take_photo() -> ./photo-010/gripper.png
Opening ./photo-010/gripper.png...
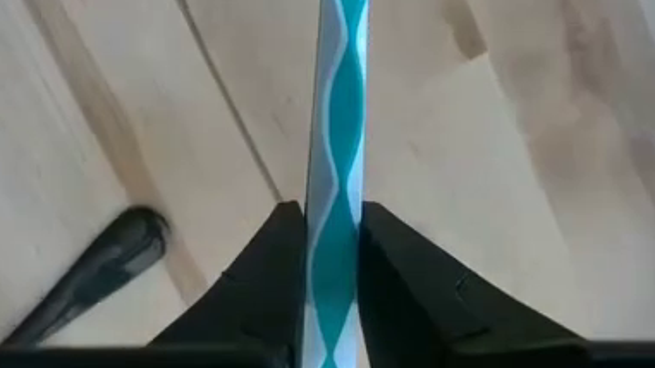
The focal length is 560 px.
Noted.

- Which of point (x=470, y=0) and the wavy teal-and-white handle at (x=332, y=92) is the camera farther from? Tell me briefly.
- point (x=470, y=0)
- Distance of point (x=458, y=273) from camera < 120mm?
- Yes.
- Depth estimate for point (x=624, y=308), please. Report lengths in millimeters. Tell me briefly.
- Close to 222mm.
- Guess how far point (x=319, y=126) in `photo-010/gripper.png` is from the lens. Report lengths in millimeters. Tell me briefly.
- Looks like 91mm.
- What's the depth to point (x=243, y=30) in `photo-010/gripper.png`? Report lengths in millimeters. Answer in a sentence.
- Its depth is about 177mm.
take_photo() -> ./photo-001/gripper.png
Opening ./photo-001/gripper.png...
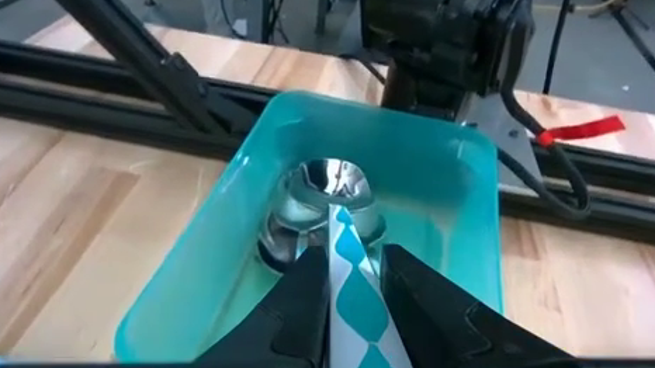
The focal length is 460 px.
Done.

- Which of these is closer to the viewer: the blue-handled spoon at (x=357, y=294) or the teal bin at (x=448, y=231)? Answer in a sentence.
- That would be the blue-handled spoon.
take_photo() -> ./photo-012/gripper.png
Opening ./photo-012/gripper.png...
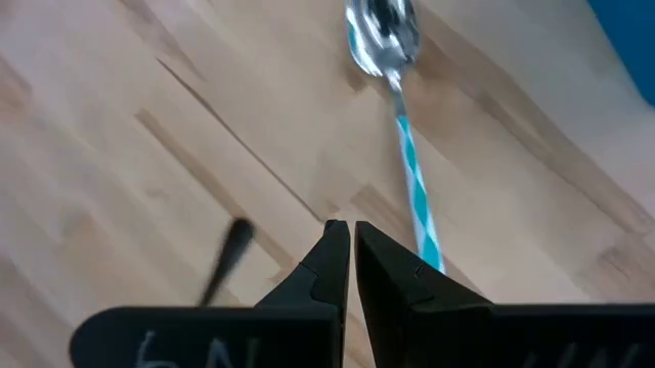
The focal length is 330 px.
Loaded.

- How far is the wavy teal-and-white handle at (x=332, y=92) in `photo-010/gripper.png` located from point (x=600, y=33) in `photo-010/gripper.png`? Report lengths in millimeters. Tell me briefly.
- 148mm or so.
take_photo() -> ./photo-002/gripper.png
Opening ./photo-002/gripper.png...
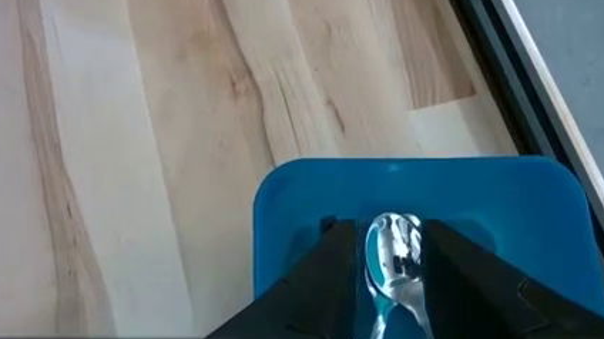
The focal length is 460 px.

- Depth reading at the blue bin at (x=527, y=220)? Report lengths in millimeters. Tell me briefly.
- Around 182mm.
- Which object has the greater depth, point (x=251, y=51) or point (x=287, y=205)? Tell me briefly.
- Point (x=251, y=51), I'd say.
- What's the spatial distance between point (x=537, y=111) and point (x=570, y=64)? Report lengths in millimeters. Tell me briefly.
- 1202mm
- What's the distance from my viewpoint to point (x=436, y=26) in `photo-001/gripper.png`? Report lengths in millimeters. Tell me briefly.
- Approximately 230mm.
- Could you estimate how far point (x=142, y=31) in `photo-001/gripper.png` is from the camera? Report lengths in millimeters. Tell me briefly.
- Maybe 278mm.
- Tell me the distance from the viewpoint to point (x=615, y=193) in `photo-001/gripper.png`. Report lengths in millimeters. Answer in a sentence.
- I'd say 329mm.
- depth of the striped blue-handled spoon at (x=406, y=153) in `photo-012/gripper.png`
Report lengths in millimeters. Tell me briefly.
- Roughly 206mm from the viewpoint.
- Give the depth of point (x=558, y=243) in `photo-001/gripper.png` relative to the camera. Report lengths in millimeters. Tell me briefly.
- Close to 294mm.
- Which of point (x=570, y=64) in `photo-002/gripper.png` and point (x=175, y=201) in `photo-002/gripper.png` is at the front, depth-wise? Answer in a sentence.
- Pretty sure it's point (x=175, y=201) in `photo-002/gripper.png`.
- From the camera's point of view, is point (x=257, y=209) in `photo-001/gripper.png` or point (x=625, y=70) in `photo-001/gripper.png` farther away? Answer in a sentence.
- The more distant is point (x=625, y=70) in `photo-001/gripper.png`.
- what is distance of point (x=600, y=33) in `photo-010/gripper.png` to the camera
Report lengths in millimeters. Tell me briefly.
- About 197mm from the camera.
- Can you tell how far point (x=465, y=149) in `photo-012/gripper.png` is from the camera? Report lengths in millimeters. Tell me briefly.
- Roughly 203mm.
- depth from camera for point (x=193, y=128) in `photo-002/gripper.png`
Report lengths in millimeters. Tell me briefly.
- Maybe 246mm.
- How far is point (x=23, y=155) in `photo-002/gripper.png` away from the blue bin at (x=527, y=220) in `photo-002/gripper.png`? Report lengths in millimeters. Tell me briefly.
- Around 235mm, point to point.
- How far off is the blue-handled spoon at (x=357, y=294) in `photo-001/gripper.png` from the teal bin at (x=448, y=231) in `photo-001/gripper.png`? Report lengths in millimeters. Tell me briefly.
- ~204mm
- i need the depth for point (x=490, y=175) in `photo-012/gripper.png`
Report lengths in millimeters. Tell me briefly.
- Looks like 202mm.
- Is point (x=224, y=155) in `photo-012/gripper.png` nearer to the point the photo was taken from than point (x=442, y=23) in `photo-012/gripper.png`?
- No.
